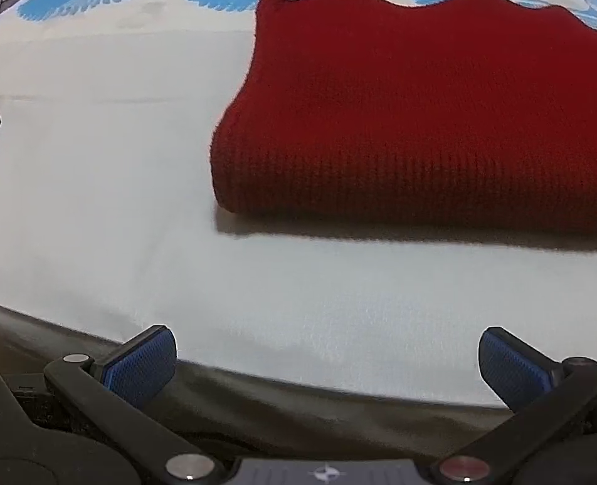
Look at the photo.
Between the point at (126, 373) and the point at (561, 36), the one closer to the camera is the point at (126, 373).
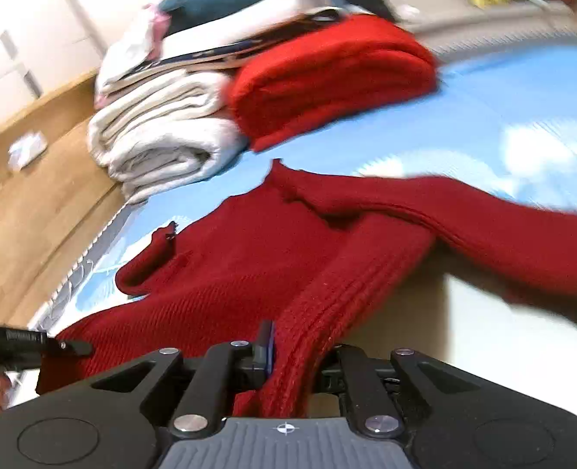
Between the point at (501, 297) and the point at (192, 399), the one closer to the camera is the point at (192, 399).
